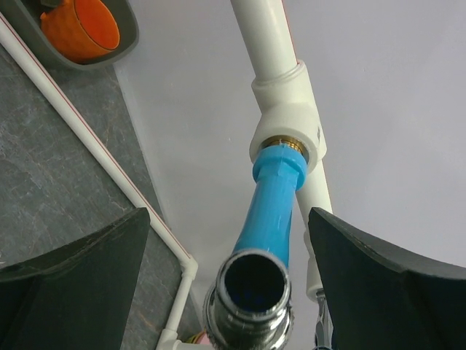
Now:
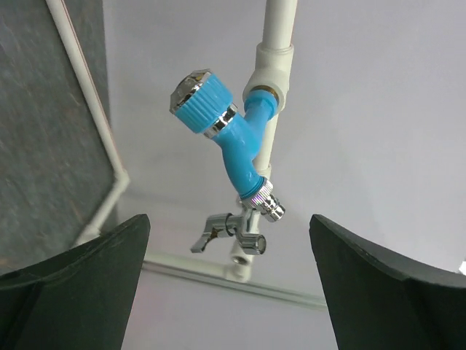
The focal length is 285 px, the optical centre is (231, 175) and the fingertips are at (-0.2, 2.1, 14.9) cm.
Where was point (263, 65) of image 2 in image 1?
[268, 107]
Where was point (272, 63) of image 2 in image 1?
[280, 98]
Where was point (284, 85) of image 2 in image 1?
[308, 124]
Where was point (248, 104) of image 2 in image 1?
[259, 172]
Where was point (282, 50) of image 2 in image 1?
[288, 74]
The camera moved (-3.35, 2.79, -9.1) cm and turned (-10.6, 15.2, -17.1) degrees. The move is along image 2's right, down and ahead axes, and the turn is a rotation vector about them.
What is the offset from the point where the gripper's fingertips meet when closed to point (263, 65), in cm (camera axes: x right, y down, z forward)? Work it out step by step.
In image 1: (268, 107)
Lens distortion: small
With the camera's turn undone = (268, 107) rotated by (10.6, -15.2, 17.1) degrees = (220, 53)
Shift in x = 220 - 263 = -43 px
Pixels from centre = 220 - 231 = -11 px
Depth = (focal length · move right - pixels from centre · move ahead) / shift = (285 · (-3.35) - (-11) · (-9.1)) / (-43) = (-954.75 - 100.1) / (-43) = -1054.85 / (-43) = 24.5 cm
Right of the camera = (x - centre x) · depth / focal length = (263 - 231) · 24.5 / 285 = 2.8 cm
Down from the camera = (y - centre y) · depth / focal length = (65 - 175) · 24.5 / 285 = -9.5 cm
From the fingertips = (right, down, depth) - fingertips = (2.8, -9.5, 24.5) - (-0.2, 2.1, 14.9) = (3.0, -11.6, 9.6) cm
Would the fingertips close on that exact spot? no
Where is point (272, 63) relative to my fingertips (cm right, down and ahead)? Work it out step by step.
In image 1: (280, 98)
Lens distortion: small
With the camera's turn undone = (280, 98) rotated by (10.6, -15.2, 17.1) degrees = (235, 48)
Shift in x = 235 - 272 = -37 px
Pixels from centre = 235 - 231 = 4 px
Depth = (focal length · move right - pixels from centre · move ahead) / shift = (285 · (-3.35) - 4 · (-9.1)) / (-37) = (-954.75 - (-36.4)) / (-37) = -918.35 / (-37) = 24.8 cm
Right of the camera = (x - centre x) · depth / focal length = (272 - 231) · 24.8 / 285 = 3.6 cm
Down from the camera = (y - centre y) · depth / focal length = (63 - 175) · 24.8 / 285 = -9.7 cm
From the fingertips = (right, down, depth) - fingertips = (3.6, -9.7, 24.8) - (-0.2, 2.1, 14.9) = (3.8, -11.8, 9.9) cm
Would the fingertips close on that exact spot? no
